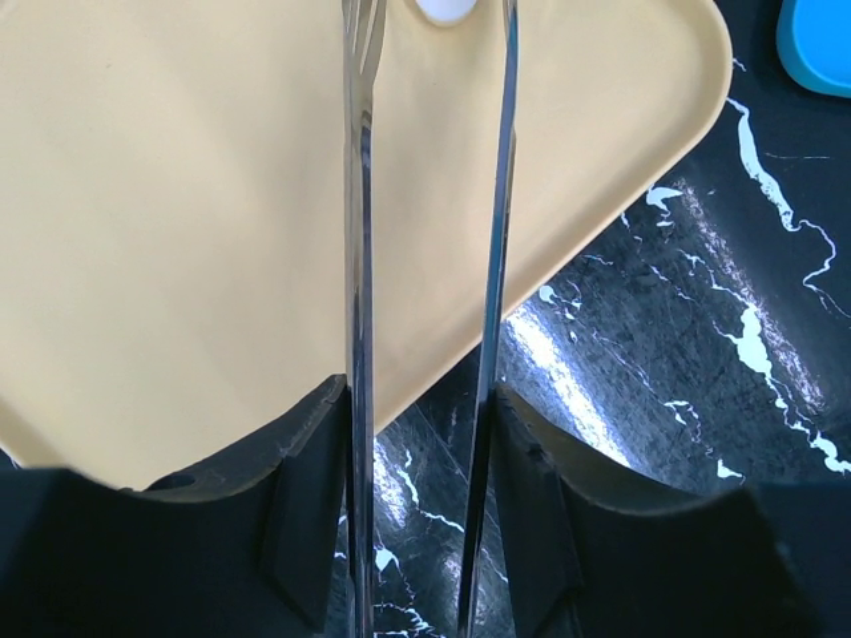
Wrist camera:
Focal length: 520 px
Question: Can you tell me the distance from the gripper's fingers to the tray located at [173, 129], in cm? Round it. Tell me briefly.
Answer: It measures 14 cm.

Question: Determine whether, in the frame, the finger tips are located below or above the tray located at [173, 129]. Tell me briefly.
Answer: In the frame, the finger tips are below the tray located at [173, 129].

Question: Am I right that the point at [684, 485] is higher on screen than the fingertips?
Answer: No.

